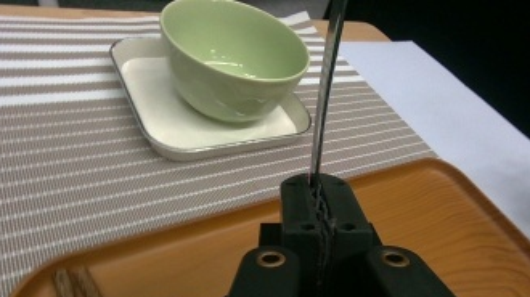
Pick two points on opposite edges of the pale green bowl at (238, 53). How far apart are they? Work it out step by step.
True size ≈ 11.2 cm
Edges: (171, 61), (309, 61)
Apparent size = 309 − 171 = 138 px
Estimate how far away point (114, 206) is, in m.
0.224
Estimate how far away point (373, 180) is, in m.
0.312
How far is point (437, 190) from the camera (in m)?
0.338
